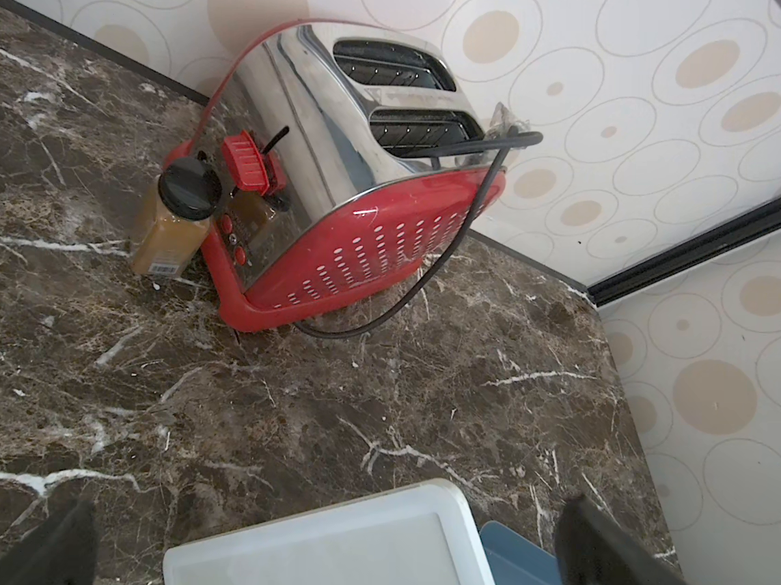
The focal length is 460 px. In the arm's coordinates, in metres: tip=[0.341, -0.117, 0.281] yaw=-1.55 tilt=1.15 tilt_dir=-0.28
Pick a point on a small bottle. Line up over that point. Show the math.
Small bottle: at (173, 224)
Where the gripper would land: (85, 572)
Gap right in the picture ≈ -0.009 m, after correcting for the viewing angle (in raw pixels, the point is right of the landing spot)
Gap up in the picture ≈ 0.195 m
Picture right, in the arm's axes = (cos(yaw), sin(yaw)) = (cos(-1.55), sin(-1.55)) = (0.021, -1.000)
Picture up, in the arm's axes = (-sin(yaw), cos(yaw)) = (1.000, 0.021)
Move = gap right × picture right + gap up × picture up = -0.009 × (0.021, -1.000) + 0.195 × (1.000, 0.021) = (0.195, 0.013) m
Goal = tip + move = (0.341, -0.117) + (0.195, 0.013) = (0.536, -0.104) m
Distance to move = √(0.195² + 0.013²) = 0.195 m
Lined up to begin with (within 0.02 m)? 0.195 ≥ 0.02, so no
